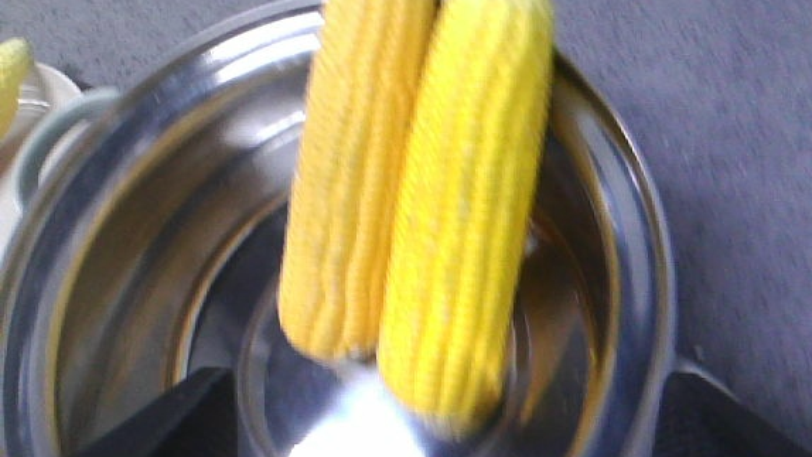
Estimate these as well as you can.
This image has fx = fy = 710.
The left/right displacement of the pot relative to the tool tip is 13.0 cm to the left.
